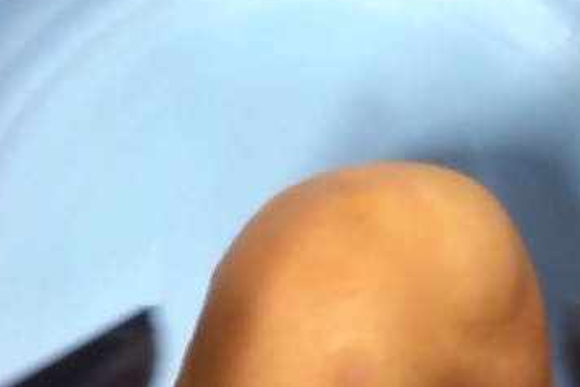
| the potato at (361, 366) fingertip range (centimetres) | 4 |
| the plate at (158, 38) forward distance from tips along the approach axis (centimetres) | 5 |
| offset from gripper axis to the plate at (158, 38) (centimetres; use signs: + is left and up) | [+5, +4] |
